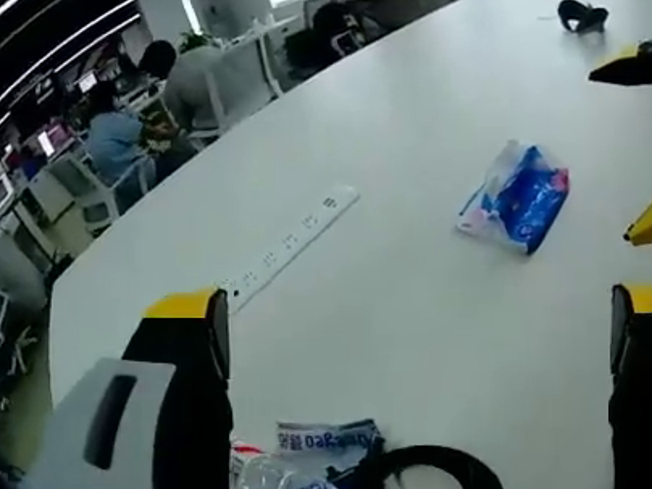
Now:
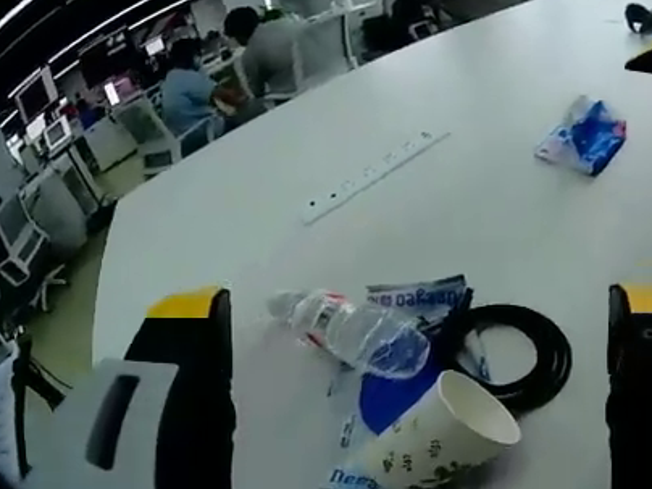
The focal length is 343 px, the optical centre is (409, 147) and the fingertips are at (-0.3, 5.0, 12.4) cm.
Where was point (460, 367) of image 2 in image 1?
out of view
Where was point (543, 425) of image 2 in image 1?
out of view
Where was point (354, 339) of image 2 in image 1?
out of view
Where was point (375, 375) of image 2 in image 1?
out of view
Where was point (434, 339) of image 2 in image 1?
out of view
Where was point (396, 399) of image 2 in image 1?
out of view
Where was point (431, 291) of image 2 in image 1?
[339, 434]
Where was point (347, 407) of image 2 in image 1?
out of view
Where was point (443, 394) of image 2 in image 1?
out of view
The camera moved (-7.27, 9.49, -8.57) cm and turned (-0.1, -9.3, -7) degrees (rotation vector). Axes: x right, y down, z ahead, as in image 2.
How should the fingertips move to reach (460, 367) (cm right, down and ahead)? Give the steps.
In image 1: out of view, so can't triangulate
Estimated depth ≈ 23.2 cm
Right of the camera ≈ 4.1 cm
Down from the camera ≈ 17.6 cm
From the fingertips = (right, down, depth) - fingertips = (4.1, 17.6, 23.2) - (-0.3, 5.0, 12.4) = (4.4, 12.6, 10.8) cm
Between the fingers? no
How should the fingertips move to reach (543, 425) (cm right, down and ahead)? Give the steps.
In image 1: out of view, so can't triangulate
Estimated depth ≈ 17.8 cm
Right of the camera ≈ 9.9 cm
Down from the camera ≈ 20.7 cm
From the fingertips = (right, down, depth) - fingertips = (9.9, 20.7, 17.8) - (-0.3, 5.0, 12.4) = (10.2, 15.7, 5.4) cm
Between the fingers? no
